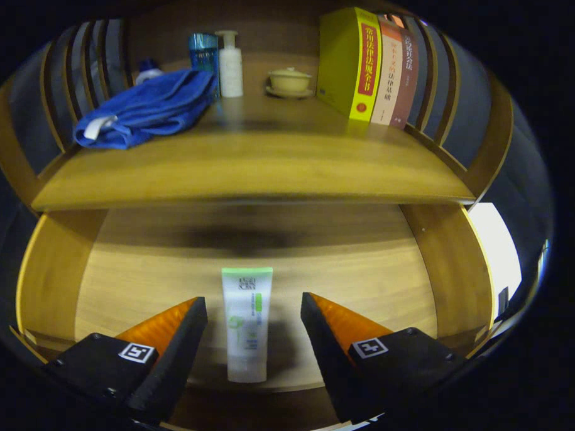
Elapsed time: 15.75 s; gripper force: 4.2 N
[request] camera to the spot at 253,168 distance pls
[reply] It's 156mm away.
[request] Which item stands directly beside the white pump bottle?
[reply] A blue cylindrical container stands directly beside the white pump bottle.
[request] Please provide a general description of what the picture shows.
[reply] The picture shows a two-level wooden shelf holding a blue cloth, bottles, a small lidded bowl and books above, with a white and green tube below between two black and orange gripper fingers.
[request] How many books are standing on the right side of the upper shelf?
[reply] Three books
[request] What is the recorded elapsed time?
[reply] 15.75 s
